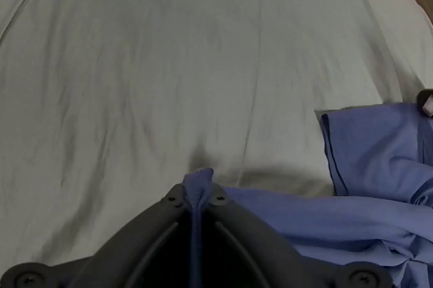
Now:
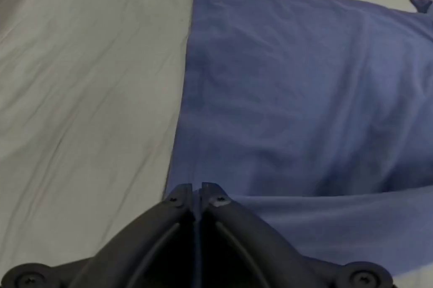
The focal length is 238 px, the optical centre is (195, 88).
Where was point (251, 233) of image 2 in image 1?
on the gripper
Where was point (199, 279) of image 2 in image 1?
on the gripper
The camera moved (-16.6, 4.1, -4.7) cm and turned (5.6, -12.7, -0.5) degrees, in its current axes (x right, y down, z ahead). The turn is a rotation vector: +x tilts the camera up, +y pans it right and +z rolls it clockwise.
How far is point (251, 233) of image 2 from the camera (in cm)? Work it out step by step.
Same point in image 1: it moves with the camera, so can't triangulate
Depth by eye ≈ 6.7 cm
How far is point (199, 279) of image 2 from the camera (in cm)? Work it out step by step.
Same point in image 1: it moves with the camera, so can't triangulate
Depth by eye ≈ 8.5 cm
